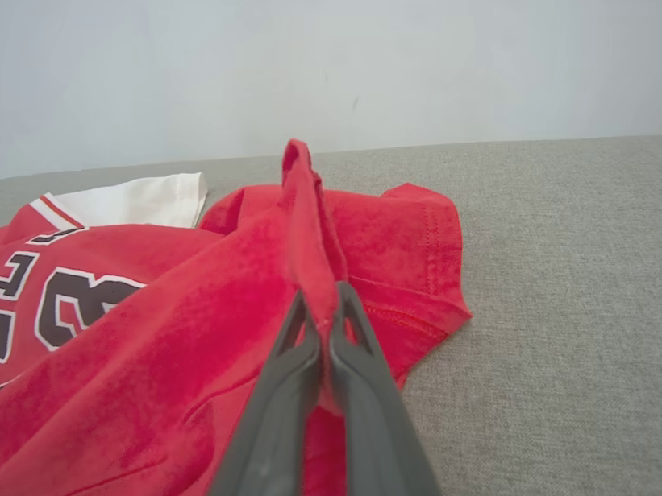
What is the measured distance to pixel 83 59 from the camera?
0.61 m

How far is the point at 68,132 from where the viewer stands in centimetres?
68.3

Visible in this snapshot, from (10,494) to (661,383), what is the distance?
0.25 metres

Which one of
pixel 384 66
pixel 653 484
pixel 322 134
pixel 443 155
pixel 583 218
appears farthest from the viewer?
pixel 322 134

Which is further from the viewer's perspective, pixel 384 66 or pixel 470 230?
pixel 384 66

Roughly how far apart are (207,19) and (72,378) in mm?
516

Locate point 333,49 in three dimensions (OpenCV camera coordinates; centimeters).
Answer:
(0.4, -24.7, 51.5)

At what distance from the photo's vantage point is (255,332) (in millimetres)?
156

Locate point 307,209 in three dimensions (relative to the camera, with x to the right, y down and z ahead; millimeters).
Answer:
(-8, -14, 146)

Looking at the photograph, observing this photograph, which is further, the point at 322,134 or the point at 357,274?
the point at 322,134

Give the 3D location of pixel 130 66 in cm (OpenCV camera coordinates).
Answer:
(-28.9, -26.2, 59.6)

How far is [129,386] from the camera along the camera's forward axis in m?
0.14

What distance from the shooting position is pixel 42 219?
0.899ft

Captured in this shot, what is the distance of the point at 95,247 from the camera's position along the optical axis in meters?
0.21

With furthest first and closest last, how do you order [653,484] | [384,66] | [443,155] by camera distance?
[384,66] > [443,155] > [653,484]

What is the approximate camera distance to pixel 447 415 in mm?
147

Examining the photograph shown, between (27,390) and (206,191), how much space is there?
0.21 metres

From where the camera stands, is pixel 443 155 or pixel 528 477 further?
pixel 443 155

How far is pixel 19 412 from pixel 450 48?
0.52 meters

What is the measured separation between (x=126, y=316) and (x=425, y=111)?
46.3cm

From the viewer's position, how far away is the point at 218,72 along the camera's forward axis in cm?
56.8

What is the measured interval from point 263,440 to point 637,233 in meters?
0.24

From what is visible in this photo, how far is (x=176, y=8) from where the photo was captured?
538 millimetres
